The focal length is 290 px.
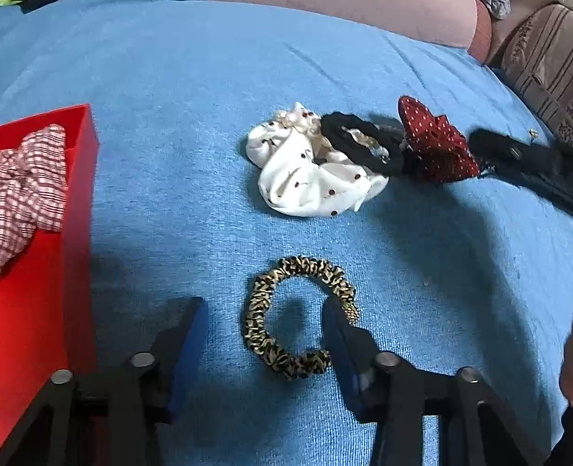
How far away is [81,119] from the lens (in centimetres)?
13.2

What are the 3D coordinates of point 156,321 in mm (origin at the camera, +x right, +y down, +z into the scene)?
(-60, 42, 120)

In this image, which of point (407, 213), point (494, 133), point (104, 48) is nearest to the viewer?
point (494, 133)

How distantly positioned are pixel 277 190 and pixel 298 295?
0.181 ft

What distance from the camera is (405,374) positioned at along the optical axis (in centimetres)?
7.0

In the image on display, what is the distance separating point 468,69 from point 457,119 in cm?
28.4

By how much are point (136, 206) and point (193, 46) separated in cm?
20.1

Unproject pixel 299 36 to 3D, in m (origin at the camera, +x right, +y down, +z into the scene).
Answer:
(0.021, -0.246, 0.297)

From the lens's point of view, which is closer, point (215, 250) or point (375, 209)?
point (215, 250)

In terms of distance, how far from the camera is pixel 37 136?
106mm

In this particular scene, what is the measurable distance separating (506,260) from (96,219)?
1.023ft

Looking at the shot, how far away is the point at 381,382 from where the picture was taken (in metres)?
0.071

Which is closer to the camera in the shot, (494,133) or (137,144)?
(494,133)

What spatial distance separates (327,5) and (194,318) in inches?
21.33

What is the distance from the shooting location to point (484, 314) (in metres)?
0.166

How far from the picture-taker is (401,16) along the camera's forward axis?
16.31 inches

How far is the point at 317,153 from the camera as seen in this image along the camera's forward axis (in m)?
0.155

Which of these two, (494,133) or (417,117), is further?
(417,117)

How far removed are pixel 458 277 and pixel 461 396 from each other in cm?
14.0

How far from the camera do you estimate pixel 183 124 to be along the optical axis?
0.594ft

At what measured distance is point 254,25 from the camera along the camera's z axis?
11.39 inches

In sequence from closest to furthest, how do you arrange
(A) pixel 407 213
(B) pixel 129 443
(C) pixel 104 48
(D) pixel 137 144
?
(B) pixel 129 443, (D) pixel 137 144, (A) pixel 407 213, (C) pixel 104 48

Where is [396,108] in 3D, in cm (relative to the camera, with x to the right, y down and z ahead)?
(11.4, -12.6, 25.8)
